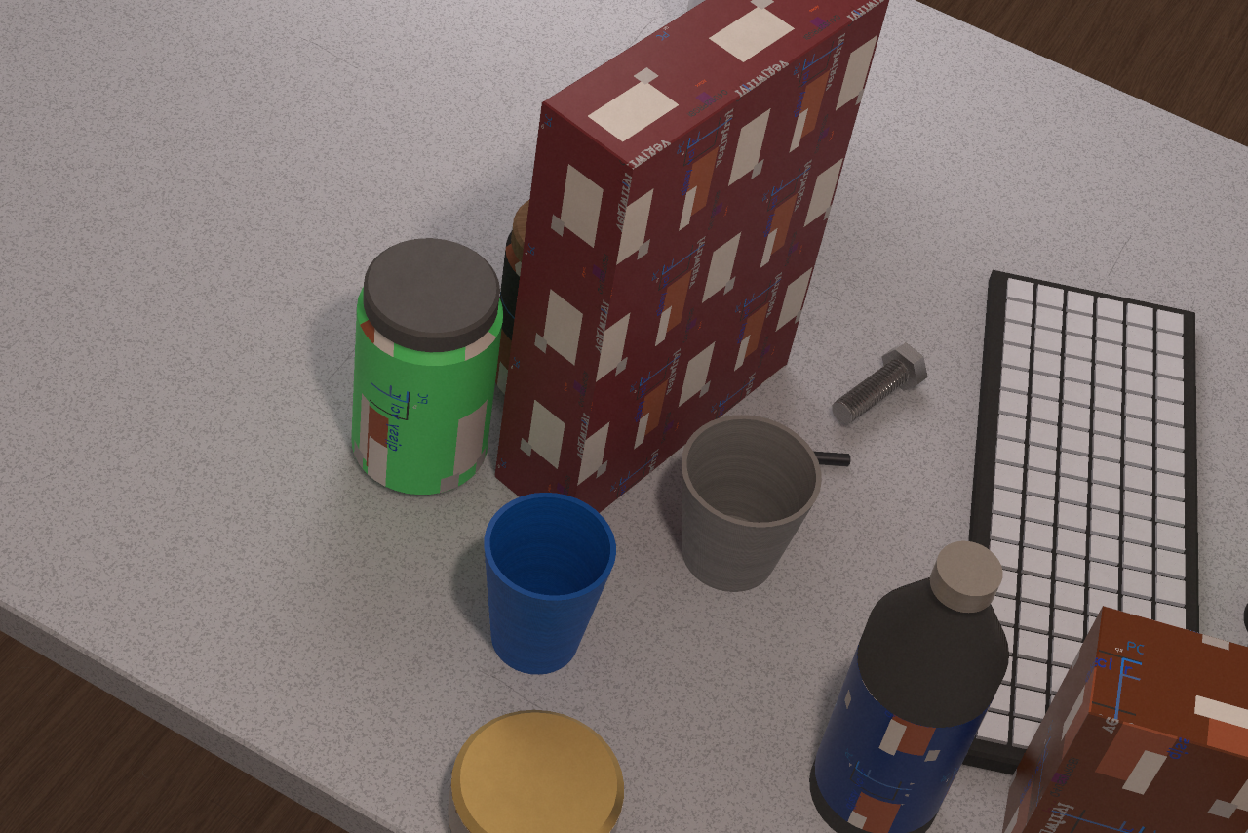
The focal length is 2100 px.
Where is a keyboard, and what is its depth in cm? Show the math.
Location: (1079, 482)
Opposite edges: (971, 521), (1198, 527)
Size in the image = √((1198 − 971)² + (527 − 521)²) = 227 px
Physical size ≈ 13.4 cm
Distance = focal length × physical size ÷ size in the image = 2100 × 13.4 ÷ 227 = 124.0 cm
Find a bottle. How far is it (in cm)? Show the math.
Location: (913, 697)
Opposite edges: (850, 665), (983, 717)
Size in the image = √((983 − 850)² + (717 − 665)²) = 143 px
Physical size ≈ 6.6 cm
Distance = focal length × physical size ÷ size in the image = 2100 × 6.6 ÷ 143 = 96.9 cm
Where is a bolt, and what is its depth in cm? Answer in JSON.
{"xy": [882, 382], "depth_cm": 124.0}
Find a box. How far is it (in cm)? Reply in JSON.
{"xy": [675, 235], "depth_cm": 102.5}
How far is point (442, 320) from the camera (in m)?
1.072
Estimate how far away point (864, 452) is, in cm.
122.9
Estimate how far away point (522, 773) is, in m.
1.025
